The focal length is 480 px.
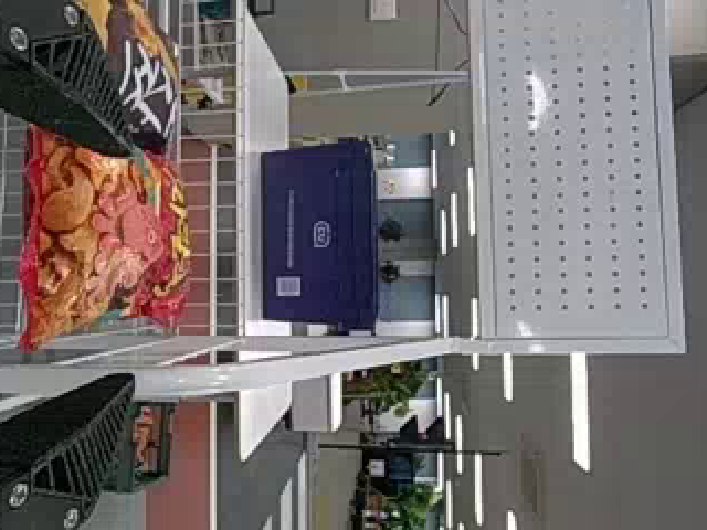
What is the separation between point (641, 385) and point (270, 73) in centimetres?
284.9

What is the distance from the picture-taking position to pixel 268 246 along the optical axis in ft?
4.57

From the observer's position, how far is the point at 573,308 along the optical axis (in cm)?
48.0

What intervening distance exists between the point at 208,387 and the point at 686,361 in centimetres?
298.2

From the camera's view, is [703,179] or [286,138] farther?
[703,179]

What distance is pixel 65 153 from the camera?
270 millimetres

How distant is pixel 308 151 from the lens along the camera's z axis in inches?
54.37

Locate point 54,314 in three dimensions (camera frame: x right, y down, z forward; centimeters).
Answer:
(-18.3, 3.0, 27.8)

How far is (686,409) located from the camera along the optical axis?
259.7 centimetres

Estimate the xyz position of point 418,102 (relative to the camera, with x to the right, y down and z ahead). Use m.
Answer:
(0.315, -0.800, 2.384)

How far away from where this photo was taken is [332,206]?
1.36 metres

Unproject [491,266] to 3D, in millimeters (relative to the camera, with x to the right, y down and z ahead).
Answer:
(135, 1, 484)

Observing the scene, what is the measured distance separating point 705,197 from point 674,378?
0.98 metres

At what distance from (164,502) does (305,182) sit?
65.22 inches

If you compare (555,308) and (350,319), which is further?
(350,319)

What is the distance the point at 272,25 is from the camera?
2298 millimetres

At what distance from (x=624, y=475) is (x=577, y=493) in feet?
2.71

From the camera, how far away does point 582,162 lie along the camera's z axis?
1.610ft

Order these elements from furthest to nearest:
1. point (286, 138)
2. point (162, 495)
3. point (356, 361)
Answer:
point (162, 495), point (286, 138), point (356, 361)

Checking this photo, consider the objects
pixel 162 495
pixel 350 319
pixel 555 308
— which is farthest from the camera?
pixel 162 495

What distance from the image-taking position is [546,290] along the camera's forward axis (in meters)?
0.48

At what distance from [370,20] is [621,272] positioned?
2123mm

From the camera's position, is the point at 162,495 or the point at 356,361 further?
the point at 162,495
